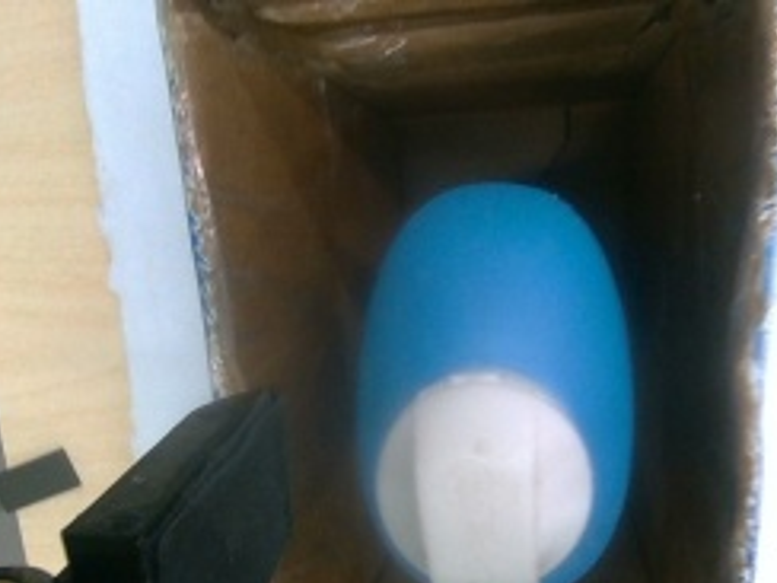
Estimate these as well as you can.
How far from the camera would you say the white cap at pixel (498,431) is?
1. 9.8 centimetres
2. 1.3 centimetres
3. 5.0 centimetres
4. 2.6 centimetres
1

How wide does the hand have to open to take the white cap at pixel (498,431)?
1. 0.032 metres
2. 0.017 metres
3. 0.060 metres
1

